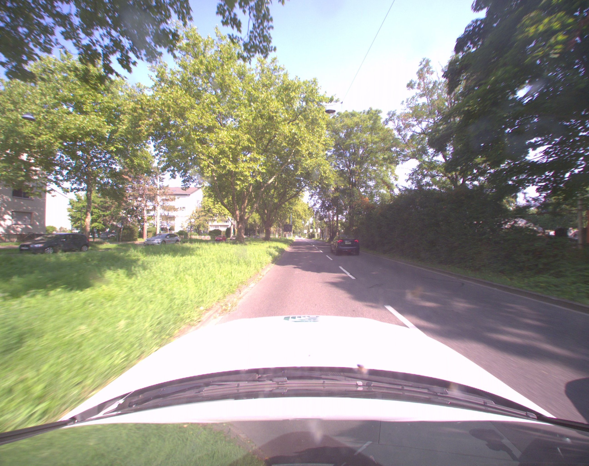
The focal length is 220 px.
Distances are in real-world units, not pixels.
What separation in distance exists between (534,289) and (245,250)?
39.5 ft

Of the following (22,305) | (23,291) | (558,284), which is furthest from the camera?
(558,284)

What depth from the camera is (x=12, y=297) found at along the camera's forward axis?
12.1 ft

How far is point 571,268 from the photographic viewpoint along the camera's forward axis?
5.51 m

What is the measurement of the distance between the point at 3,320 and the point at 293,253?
16.5m

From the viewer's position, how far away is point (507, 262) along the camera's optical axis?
7036 millimetres

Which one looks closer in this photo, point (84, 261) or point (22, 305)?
point (22, 305)

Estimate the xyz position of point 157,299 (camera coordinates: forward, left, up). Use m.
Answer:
(3.99, 2.57, -1.21)

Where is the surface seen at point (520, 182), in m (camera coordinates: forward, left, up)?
(8.18, -8.21, 1.80)

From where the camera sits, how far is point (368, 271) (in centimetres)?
948

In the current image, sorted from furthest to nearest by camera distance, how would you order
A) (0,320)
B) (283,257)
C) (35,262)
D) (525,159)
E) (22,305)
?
(283,257), (35,262), (525,159), (22,305), (0,320)

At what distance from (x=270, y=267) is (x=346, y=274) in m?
4.03

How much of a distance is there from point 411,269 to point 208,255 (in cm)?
927

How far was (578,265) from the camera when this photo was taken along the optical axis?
213 inches

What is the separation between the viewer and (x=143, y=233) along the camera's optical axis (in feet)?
130

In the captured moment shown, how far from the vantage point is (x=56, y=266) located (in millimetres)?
6430

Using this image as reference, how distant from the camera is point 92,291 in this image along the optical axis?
4.31m

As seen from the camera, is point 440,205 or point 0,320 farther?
point 440,205

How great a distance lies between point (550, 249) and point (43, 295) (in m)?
11.6

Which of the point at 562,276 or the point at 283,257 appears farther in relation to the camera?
the point at 283,257

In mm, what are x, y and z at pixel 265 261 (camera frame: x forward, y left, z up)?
(10386, 1582, -1384)

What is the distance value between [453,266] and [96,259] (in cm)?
1320

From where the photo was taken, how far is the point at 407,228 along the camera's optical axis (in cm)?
1222
